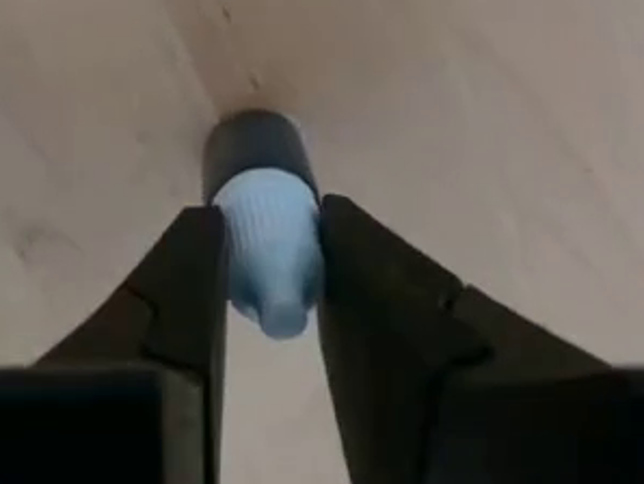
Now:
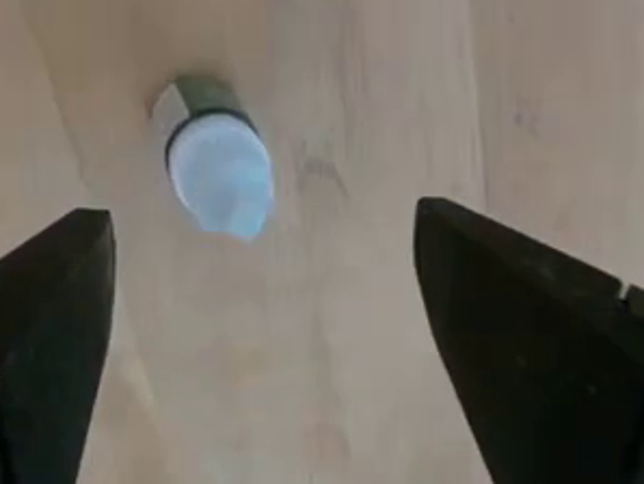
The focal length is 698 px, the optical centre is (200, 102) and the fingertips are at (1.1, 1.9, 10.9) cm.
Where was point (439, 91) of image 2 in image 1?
[155, 111]
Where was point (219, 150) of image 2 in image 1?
out of view
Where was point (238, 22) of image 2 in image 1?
out of view
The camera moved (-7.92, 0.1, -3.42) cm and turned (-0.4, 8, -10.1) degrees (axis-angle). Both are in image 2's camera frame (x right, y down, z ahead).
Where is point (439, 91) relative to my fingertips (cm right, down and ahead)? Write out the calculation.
Match in image 1: (155, 111)
Lens distortion: small
Corrected for the turn = (155, 111) rotated by (0.4, -8, 10.1) degrees = (56, 89)
Disparity in x = 56 − 439 = -383 px
Pixels from centre = 56 − 200 = -144 px
Depth = (focal length × move right − pixels from centre × move ahead) ÷ disparity = (698 × (-7.92) − (-144) × (-3.42)) ÷ (-383) = (-5528.16 − 492.48) ÷ (-383) = -6020.64 ÷ (-383) = 15.7 cm
Right of the camera = (x − centre x) × depth ÷ focal length = (439 − 200) × 15.7 ÷ 698 = 5.4 cm
Down from the camera = (y − centre y) × depth ÷ focal length = (91 − 102) × 15.7 ÷ 698 = -0.2 cm
Offset = (right, down, depth) − fingertips = (5.4, -0.2, 15.7) − (1.1, 1.9, 10.9) = (4.3, -2.1, 4.8) cm
Is that point where the fingertips would close? no
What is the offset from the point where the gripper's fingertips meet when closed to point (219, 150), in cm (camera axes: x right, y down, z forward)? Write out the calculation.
Match in image 1: out of view, so can't triangulate
Estimated depth ≈ 12.0 cm
Right of the camera = (x − centre x) × depth ÷ focal length = (219 − 200) × 12.0 ÷ 698 = 0.3 cm
Down from the camera = (y − centre y) × depth ÷ focal length = (150 − 102) × 12.0 ÷ 698 = 0.8 cm
Offset = (right, down, depth) − fingertips = (0.3, 0.8, 12.0) − (1.1, 1.9, 10.9) = (-0.8, -1.1, 1.1) cm
Is that point where the fingertips would close? maybe
